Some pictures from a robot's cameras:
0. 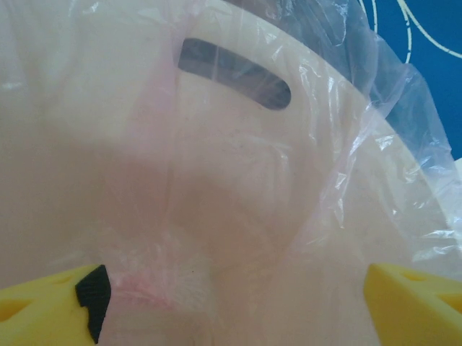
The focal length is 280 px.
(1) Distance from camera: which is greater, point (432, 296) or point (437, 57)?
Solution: point (437, 57)
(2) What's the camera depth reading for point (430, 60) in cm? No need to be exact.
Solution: 18
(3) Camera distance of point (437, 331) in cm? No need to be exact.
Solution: 6
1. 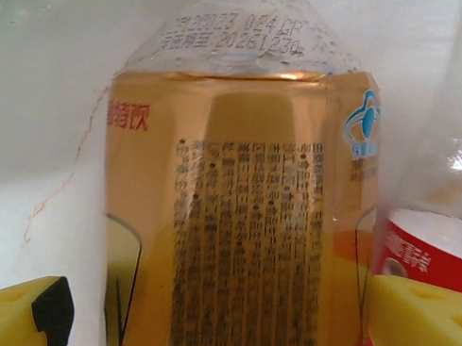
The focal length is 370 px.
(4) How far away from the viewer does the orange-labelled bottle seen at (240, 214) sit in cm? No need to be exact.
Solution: 7
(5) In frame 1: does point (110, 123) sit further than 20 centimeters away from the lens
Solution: no
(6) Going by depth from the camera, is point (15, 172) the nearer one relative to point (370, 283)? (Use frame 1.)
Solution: no
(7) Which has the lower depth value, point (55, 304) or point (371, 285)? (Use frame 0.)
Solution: point (55, 304)
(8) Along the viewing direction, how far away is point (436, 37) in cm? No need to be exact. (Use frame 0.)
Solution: 17
